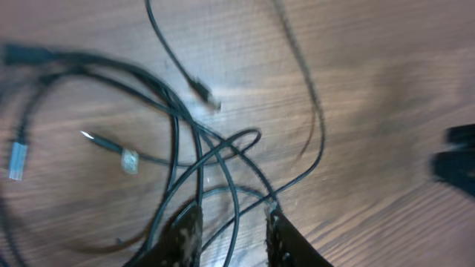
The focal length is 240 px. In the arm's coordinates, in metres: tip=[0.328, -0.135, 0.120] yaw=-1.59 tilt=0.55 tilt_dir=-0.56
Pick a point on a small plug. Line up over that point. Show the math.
Small plug: pixel (20, 147)
Spot straight below the gripper: (194, 172)
Gap right in the image ≈ -0.130 m
Gap up in the image ≈ 0.021 m
Image right, in the arm's axes = (cos(yaw), sin(yaw)) = (cos(-1.59), sin(-1.59)) = (-0.019, -1.000)
Image up, in the arm's axes = (-sin(yaw), cos(yaw)) = (1.000, -0.019)
Move = gap right · image right + gap up · image up = -0.130 · (-0.019, -1.000) + 0.021 · (1.000, -0.019) = (0.023, 0.130) m
Target = tip + move = (0.328, -0.135) + (0.023, 0.130) = (0.351, -0.005) m
Distance to move = √(0.023² + 0.130²) = 0.132 m
Lined up to begin with (within 0.02 m)? 0.132 ≥ 0.02, so no
